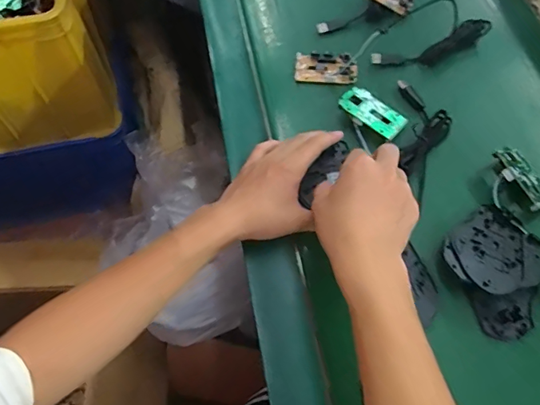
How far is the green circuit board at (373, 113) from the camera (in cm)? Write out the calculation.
Endpoints: (344, 92), (399, 132)
Real size ≈ 8.3 cm
Size in the image = √((399 - 344)² + (132 - 92)²) = 68 px
Focal length ≈ 450 px
Distance from the camera = focal length × real size / size in the image = 450 × 8.3 / 68 = 54.9 cm
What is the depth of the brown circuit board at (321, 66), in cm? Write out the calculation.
Endpoints: (294, 66), (357, 70)
Real size ≈ 8.4 cm
Size in the image = √((357 - 294)² + (70 - 66)²) = 63 px
Distance from the camera = focal length × real size / size in the image = 450 × 8.4 / 63 = 60.0 cm
